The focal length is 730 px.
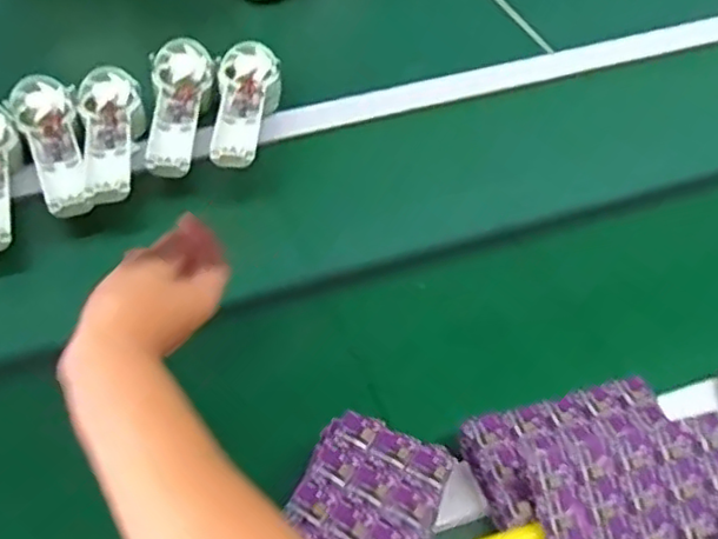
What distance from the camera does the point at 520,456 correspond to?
1.623 ft

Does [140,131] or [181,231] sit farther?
[140,131]

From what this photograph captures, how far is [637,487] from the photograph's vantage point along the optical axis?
47.0 cm

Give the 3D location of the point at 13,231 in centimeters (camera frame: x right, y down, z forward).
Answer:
(-30.0, -3.2, 62.4)

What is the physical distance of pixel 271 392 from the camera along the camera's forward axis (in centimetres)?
60.8

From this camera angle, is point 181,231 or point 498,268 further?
point 498,268

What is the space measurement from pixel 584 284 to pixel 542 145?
8.64 inches

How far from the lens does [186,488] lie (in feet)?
1.319

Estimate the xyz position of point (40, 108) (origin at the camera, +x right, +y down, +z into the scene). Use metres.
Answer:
(-0.311, -0.155, 0.715)

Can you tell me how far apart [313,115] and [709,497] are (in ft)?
1.653

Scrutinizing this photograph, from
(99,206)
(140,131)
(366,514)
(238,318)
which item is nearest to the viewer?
(366,514)

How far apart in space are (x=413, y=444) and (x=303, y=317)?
0.193 m

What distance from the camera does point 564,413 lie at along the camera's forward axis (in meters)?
0.515

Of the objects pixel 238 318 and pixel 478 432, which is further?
pixel 238 318

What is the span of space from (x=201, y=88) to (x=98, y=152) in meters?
0.127

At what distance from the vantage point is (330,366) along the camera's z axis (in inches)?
24.62

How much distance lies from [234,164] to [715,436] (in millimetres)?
445

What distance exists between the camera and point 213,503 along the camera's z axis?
1.325 feet

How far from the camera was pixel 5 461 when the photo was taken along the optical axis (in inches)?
23.47

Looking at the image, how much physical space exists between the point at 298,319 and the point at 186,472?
225mm

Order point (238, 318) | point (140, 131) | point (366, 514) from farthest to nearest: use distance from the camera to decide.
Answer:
1. point (140, 131)
2. point (238, 318)
3. point (366, 514)

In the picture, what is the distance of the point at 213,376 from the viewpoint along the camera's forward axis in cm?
58.6

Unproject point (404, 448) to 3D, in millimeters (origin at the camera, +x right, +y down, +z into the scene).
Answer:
(28, 113, 452)
